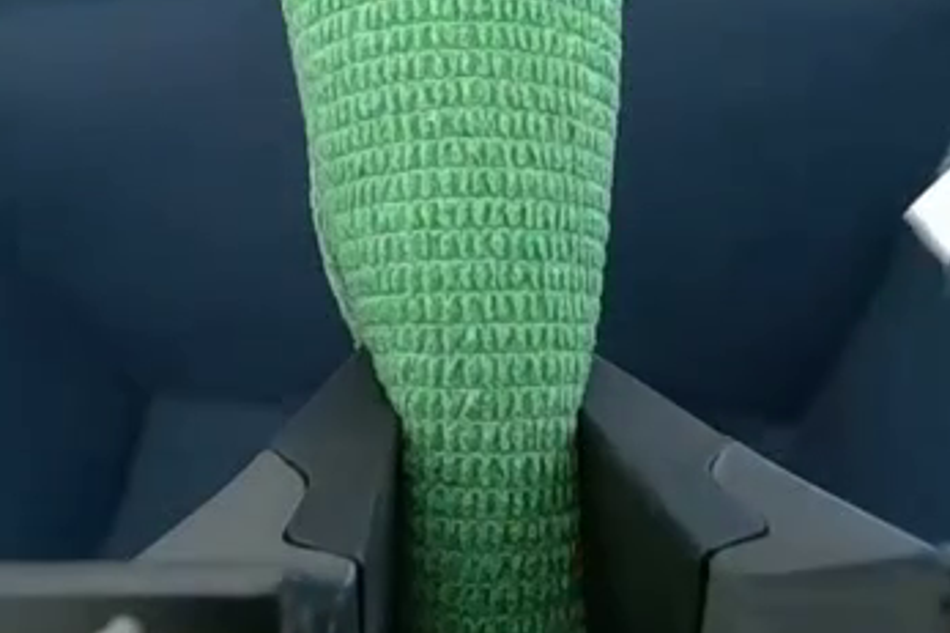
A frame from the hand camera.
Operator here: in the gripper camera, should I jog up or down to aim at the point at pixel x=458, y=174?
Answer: up
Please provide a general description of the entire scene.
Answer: A green, ribbed textile item is positioned between two dark gripper jaws at the bottom of the view. The background consists of plain dark blue surfaces, and part of a white object is visible at the right edge.
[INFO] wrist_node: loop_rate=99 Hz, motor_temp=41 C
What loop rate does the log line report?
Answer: 99 Hz
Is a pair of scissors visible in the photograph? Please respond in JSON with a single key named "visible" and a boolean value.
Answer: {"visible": false}
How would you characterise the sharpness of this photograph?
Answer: The image is somewhat soft, with fine details slightly blurred.
